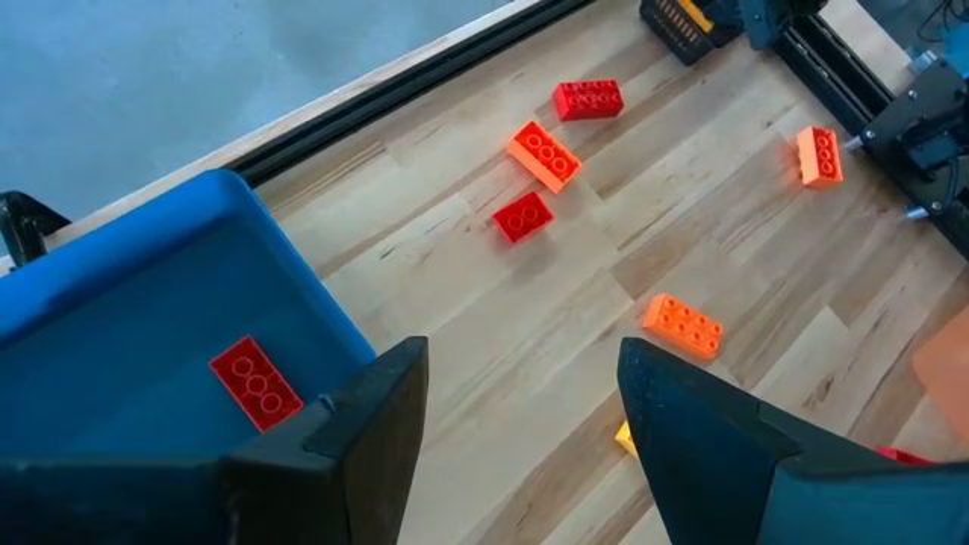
Dragging the long orange block seen at [674, 323] to the right in the image: away from the centre or toward the centre? Format: JSON
Answer: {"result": "away from the centre"}
If a sideways scanning beam hits the long orange block seen at [674, 323] after the small red block seen at [261, 391], is it travelling toward the left or right? Format: JSON
Answer: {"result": "right"}
